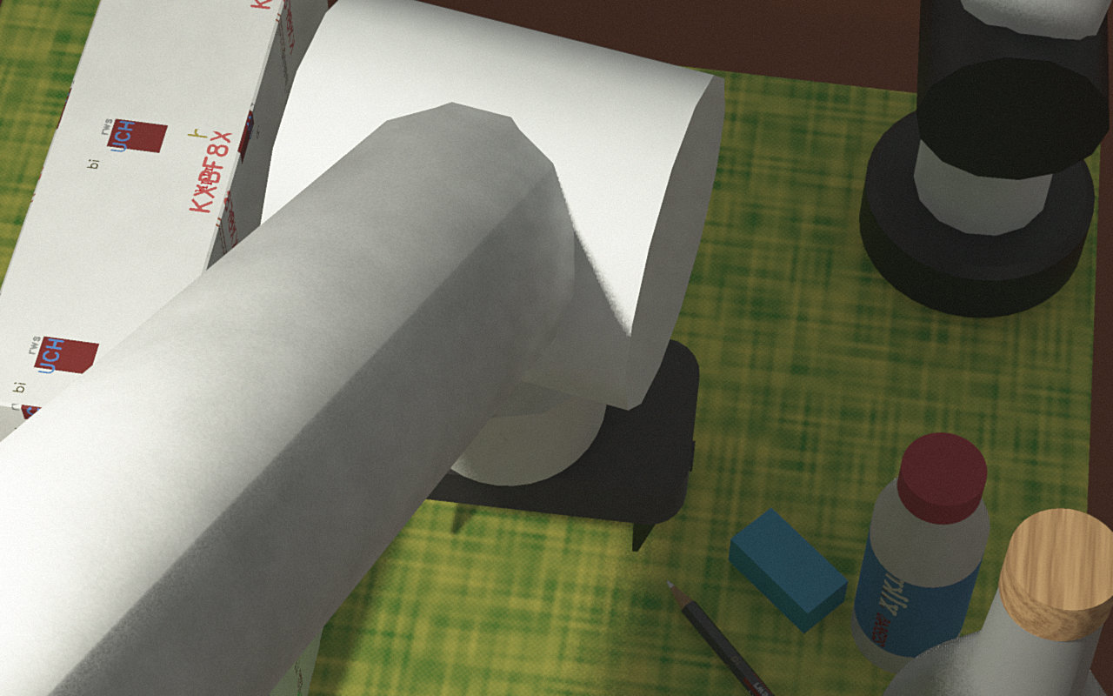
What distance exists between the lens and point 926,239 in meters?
1.039

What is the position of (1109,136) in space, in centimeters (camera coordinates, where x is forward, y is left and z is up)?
(230.4, -50.4, 19.3)

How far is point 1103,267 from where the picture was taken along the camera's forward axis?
2.221 metres

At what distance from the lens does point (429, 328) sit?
1.761 feet

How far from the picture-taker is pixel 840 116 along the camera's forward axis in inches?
44.10

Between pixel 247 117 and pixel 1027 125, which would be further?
pixel 1027 125

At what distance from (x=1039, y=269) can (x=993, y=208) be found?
33 mm

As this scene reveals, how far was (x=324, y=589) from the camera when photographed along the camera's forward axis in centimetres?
47.9

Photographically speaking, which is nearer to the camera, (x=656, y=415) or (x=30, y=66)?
(x=656, y=415)

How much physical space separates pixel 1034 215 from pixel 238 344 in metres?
0.612

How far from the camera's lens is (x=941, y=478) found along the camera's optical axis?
87.9cm

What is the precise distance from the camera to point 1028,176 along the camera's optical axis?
98.7 cm

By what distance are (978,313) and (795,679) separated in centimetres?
18.6

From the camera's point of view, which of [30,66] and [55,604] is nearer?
[55,604]

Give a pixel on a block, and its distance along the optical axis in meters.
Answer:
[788,570], 0.973 meters

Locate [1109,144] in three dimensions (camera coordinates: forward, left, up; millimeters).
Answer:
(2298, -503, 185)

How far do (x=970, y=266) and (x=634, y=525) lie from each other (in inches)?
9.48

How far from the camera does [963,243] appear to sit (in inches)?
40.86
